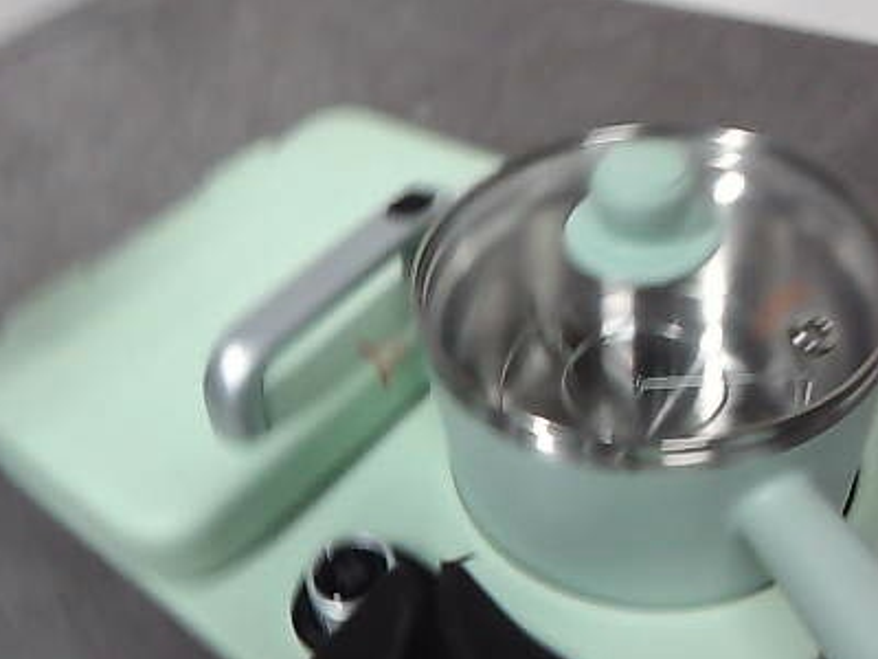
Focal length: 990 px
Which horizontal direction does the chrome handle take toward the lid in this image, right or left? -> right
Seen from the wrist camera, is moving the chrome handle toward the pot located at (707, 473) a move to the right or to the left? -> right
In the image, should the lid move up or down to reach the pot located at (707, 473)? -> down
